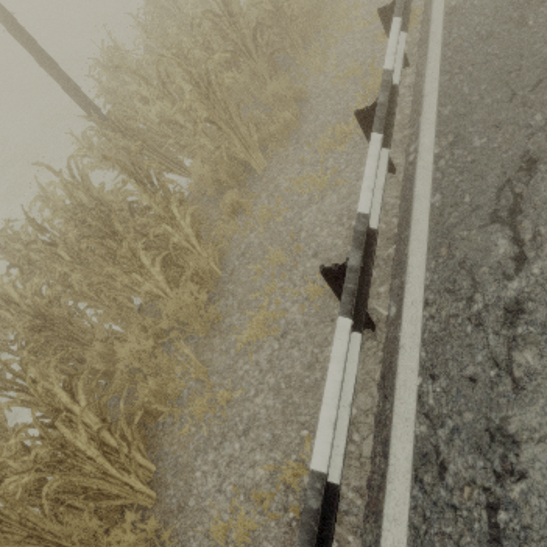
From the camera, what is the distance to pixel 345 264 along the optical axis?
3.88 meters

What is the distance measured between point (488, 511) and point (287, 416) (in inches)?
66.9

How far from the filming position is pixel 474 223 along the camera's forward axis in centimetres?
458

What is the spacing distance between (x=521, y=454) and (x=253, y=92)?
6580 mm

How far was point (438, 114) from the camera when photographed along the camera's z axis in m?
5.70

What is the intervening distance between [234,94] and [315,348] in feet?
18.6

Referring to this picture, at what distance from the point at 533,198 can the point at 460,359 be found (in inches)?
61.9

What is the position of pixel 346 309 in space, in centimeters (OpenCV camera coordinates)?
(49, 24, 363)

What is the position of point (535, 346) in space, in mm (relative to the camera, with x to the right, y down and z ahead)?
(1771, 484, 3716)

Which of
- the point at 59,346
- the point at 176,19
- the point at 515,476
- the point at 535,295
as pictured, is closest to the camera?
the point at 515,476

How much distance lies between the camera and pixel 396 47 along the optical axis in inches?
214

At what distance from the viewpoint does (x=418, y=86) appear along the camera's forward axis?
6.30 m

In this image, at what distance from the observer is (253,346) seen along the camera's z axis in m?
5.16

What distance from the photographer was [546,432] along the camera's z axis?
338cm

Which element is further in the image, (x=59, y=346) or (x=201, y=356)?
(x=59, y=346)

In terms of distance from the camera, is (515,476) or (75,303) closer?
(515,476)

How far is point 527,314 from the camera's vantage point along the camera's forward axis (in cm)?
388

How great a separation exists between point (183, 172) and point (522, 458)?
6480mm

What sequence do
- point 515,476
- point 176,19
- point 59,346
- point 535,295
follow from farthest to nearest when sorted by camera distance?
point 176,19
point 59,346
point 535,295
point 515,476

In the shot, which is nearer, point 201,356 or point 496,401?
point 496,401

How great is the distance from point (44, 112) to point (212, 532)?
16440 mm

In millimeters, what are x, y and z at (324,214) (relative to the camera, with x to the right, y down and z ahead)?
(564, -706, 5849)

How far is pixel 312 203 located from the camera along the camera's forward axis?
239 inches
